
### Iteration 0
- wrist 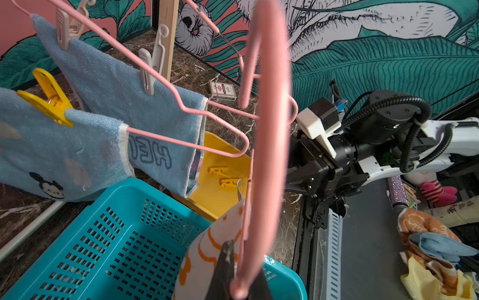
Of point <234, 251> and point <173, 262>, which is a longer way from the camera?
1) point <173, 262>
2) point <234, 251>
1) point <173, 262>
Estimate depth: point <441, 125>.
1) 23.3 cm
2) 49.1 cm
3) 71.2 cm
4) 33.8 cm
4) 33.8 cm
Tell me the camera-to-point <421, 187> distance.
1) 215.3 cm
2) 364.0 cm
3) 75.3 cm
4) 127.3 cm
3) 75.3 cm
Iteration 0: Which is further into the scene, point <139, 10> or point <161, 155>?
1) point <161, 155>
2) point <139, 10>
2) point <139, 10>

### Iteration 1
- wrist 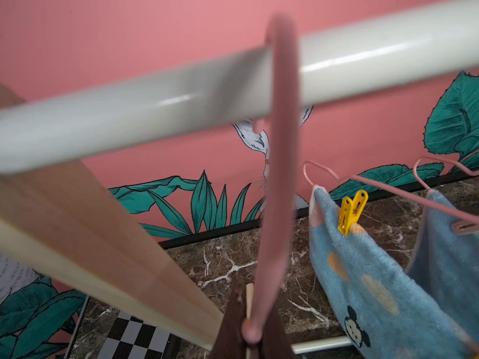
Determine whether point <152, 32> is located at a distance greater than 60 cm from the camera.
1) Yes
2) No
2) No
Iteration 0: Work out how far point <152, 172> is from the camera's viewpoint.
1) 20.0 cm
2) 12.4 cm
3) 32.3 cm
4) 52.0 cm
3) 32.3 cm
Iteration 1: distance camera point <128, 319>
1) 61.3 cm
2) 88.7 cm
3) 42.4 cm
3) 42.4 cm
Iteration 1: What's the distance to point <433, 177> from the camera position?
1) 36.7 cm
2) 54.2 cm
2) 54.2 cm
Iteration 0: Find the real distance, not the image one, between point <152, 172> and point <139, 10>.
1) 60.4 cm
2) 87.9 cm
1) 60.4 cm
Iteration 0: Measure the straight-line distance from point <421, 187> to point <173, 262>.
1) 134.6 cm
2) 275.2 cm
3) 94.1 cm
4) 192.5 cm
3) 94.1 cm
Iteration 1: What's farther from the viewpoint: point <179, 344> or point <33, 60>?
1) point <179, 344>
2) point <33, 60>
1) point <179, 344>
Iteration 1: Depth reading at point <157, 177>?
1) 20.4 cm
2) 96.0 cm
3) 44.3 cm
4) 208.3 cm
3) 44.3 cm
